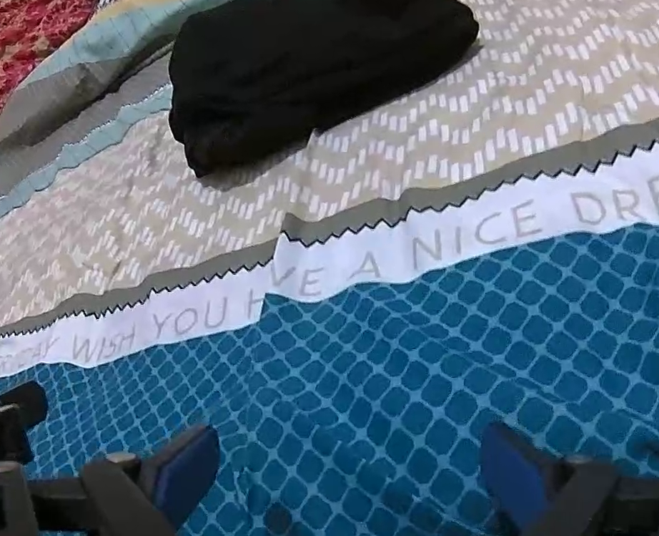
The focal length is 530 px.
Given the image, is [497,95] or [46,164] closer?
[497,95]

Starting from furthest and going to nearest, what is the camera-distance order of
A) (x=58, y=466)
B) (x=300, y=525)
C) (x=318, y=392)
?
(x=58, y=466)
(x=318, y=392)
(x=300, y=525)

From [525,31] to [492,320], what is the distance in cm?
22.5

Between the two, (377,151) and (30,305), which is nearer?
(377,151)

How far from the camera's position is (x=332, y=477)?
0.565 ft

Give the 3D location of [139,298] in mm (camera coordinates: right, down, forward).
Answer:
(-122, 18, 329)

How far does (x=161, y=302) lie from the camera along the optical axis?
0.309 meters

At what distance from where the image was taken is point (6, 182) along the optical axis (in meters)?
0.742

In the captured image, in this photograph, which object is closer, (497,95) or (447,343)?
(447,343)

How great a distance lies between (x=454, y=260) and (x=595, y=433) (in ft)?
0.319

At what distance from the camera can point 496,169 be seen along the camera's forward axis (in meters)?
0.245

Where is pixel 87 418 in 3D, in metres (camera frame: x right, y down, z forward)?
(-0.137, 0.082, 0.270)

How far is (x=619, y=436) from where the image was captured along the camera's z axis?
13.6 centimetres

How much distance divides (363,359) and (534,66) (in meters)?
0.203

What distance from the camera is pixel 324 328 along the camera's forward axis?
0.230 meters

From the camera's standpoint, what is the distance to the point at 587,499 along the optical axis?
7.2 cm

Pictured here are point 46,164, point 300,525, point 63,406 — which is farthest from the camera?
point 46,164

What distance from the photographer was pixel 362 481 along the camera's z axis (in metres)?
0.168

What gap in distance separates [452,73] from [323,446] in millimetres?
255

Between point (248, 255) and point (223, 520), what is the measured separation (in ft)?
0.512

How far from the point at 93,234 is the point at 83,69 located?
0.461 meters

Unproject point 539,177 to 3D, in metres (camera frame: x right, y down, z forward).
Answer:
(0.093, -0.042, 0.225)

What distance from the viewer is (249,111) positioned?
34.8 centimetres
